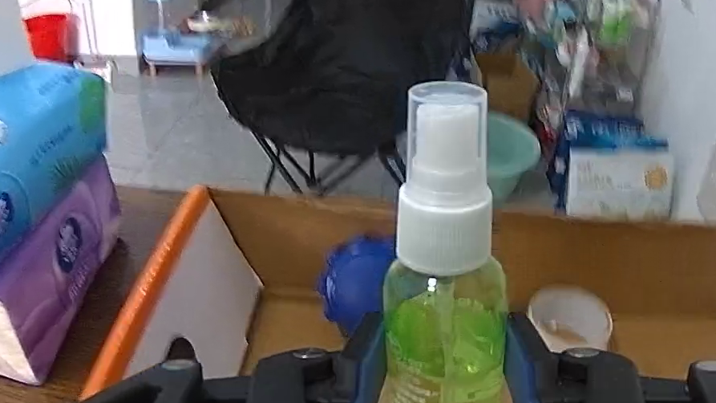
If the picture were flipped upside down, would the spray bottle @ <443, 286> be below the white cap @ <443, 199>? No.
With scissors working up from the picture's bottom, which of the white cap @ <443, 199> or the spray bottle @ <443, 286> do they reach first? The spray bottle.
